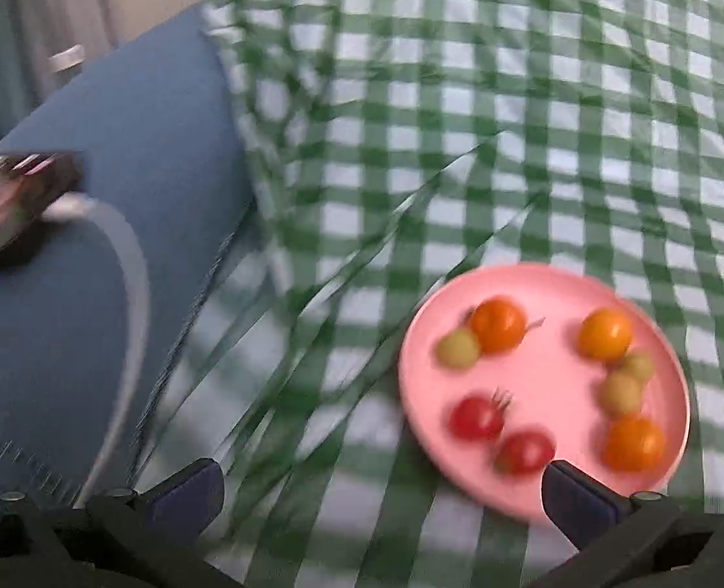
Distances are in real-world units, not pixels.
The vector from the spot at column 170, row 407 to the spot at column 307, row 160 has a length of 28.5 cm.
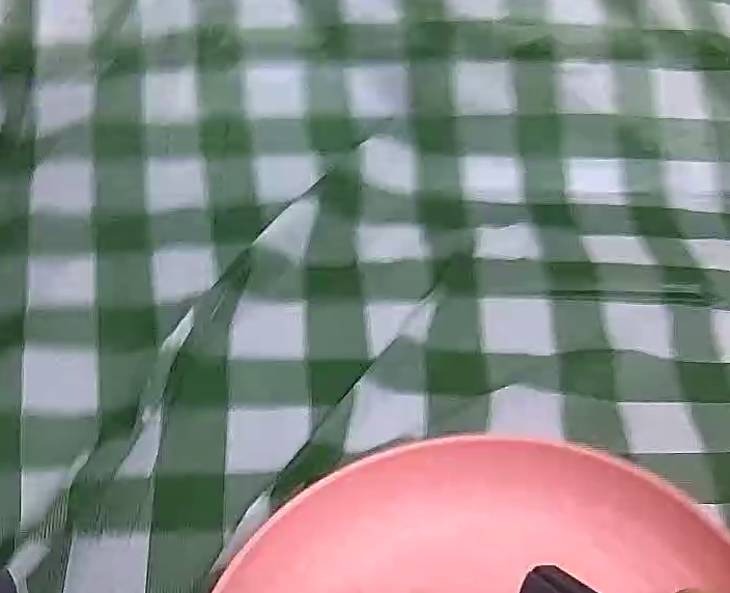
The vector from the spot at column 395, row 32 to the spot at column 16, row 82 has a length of 22.2 cm.
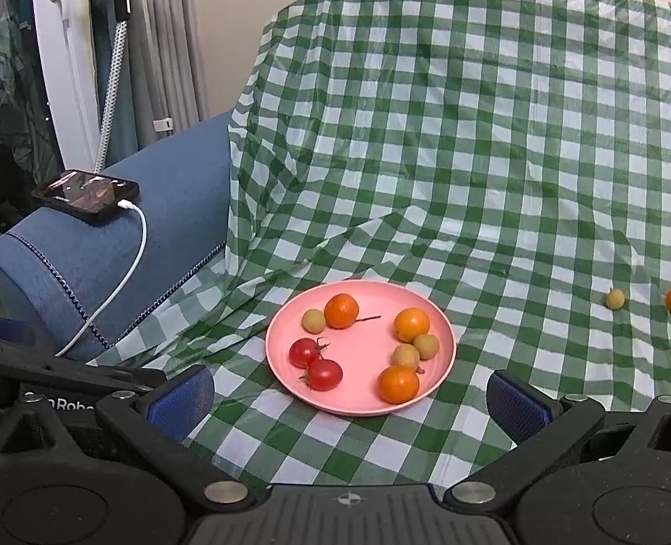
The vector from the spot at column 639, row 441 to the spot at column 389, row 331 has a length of 41.9 cm.
